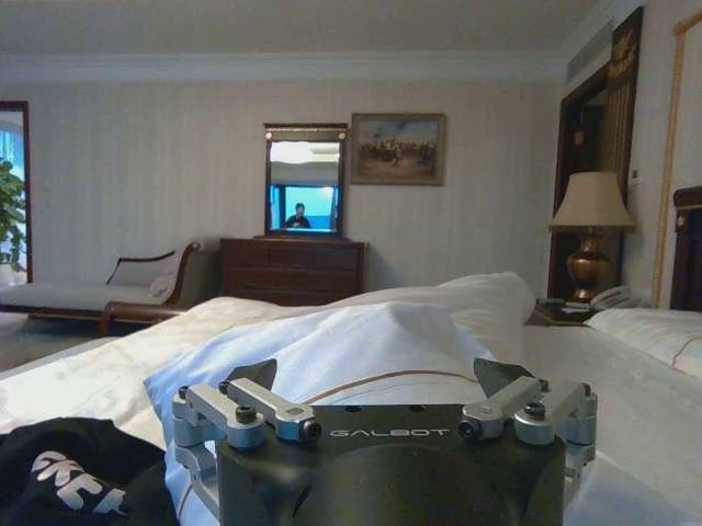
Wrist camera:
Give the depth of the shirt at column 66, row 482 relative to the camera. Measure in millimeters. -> Approximately 446mm
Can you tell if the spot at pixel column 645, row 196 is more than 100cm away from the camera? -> Yes
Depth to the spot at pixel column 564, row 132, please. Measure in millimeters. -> Approximately 3368mm
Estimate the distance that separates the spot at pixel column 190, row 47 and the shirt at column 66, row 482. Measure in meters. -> Approximately 3.841m
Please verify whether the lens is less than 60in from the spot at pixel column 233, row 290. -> No
